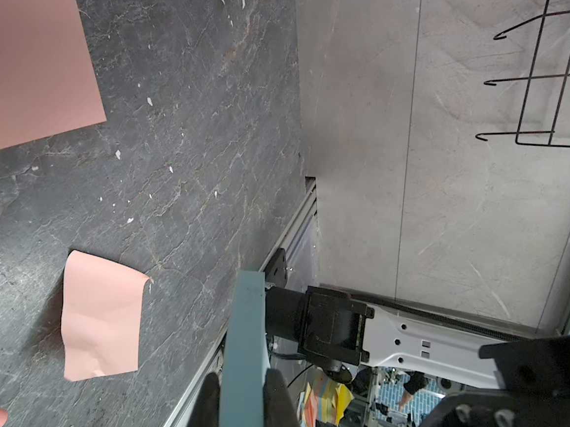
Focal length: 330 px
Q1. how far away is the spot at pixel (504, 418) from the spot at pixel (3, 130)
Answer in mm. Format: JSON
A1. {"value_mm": 225}

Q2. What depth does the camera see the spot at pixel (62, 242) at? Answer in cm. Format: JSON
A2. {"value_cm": 18.6}

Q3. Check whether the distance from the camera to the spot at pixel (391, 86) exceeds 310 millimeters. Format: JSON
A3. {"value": true}

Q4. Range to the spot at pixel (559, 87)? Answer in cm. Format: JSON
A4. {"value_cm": 51.8}

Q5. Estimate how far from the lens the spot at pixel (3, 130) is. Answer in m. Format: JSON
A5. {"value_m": 0.140}

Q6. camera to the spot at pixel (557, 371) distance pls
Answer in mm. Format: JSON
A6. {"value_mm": 127}

